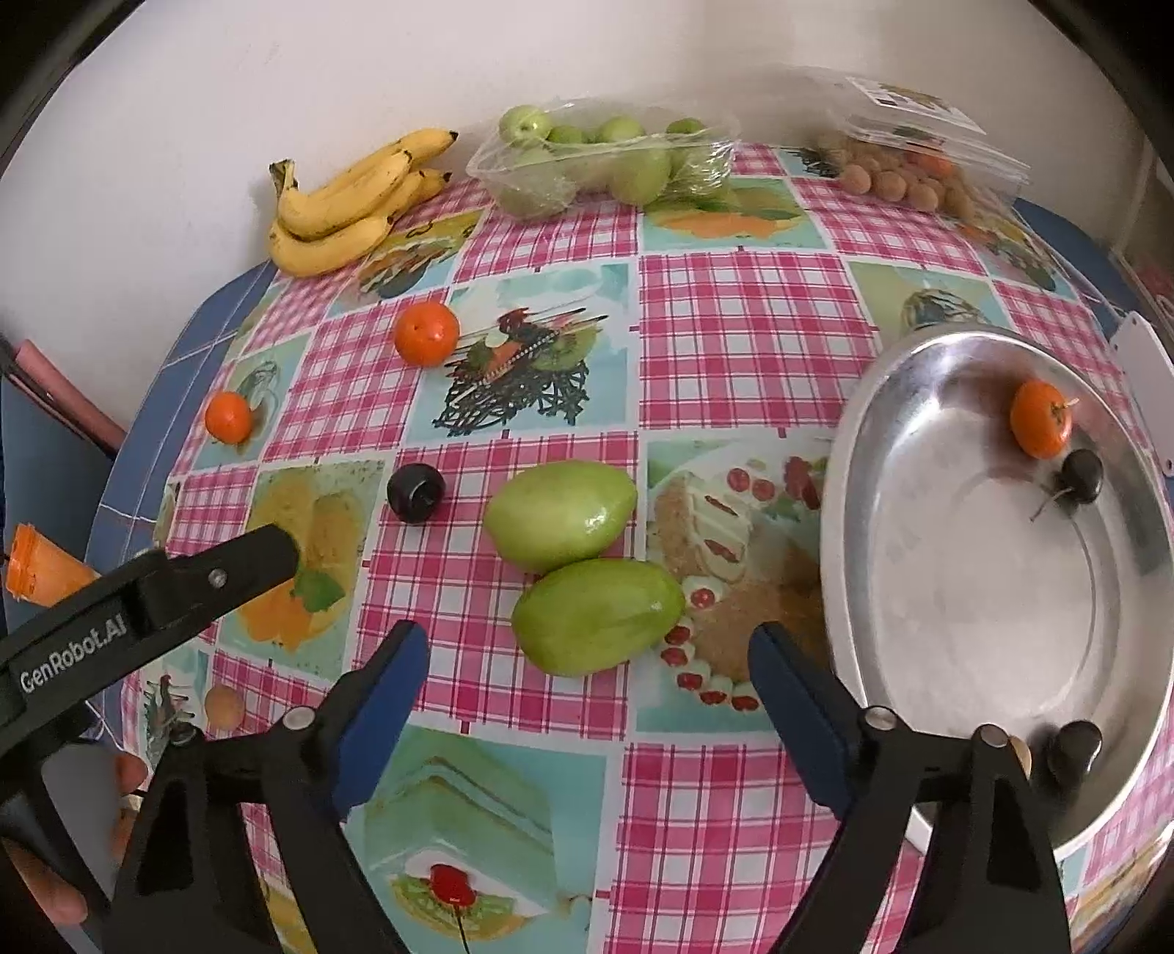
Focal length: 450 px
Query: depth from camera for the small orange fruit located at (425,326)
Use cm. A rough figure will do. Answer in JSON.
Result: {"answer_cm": 22}
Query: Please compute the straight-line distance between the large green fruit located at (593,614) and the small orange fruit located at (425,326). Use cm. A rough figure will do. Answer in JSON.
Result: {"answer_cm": 17}
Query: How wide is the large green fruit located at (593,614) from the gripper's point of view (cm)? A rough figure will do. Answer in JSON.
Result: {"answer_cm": 3}
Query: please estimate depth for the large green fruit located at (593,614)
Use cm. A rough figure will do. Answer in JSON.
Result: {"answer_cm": 13}
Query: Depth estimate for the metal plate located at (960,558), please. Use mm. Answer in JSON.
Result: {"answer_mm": 136}
